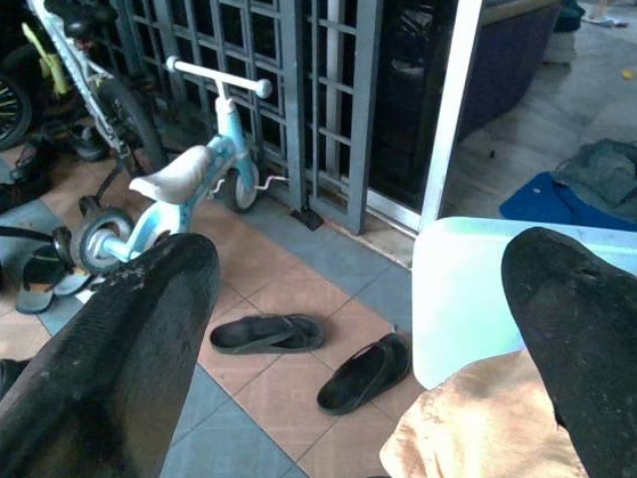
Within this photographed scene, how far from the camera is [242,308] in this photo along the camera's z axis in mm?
1087

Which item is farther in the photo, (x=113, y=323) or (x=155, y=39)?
(x=155, y=39)

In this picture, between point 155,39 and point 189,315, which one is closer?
point 189,315

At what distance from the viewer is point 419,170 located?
119.3 centimetres

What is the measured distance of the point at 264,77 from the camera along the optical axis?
1223 mm

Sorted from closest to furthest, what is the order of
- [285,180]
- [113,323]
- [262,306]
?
[113,323] < [262,306] < [285,180]

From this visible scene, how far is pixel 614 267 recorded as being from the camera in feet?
0.255

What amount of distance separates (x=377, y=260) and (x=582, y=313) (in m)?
1.125

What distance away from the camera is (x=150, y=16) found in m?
1.426

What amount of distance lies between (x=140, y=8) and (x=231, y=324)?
1.096m

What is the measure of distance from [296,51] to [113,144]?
61.4 cm

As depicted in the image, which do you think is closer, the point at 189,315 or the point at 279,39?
the point at 189,315

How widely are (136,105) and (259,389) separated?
0.772 meters

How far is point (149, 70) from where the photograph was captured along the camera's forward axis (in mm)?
1568

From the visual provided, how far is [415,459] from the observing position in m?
0.300

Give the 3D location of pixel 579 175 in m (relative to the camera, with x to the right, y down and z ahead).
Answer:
(0.766, -0.188, 1.310)

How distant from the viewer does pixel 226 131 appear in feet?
3.887

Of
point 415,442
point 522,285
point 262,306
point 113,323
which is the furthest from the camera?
point 262,306

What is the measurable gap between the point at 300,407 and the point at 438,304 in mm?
604

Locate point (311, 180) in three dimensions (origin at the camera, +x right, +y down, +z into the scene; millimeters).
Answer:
(-20, -167, 1308)

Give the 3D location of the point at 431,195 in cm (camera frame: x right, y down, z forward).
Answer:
(28.8, -11.2, 116.5)

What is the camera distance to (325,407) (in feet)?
2.931

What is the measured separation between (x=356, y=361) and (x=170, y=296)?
2.934 ft
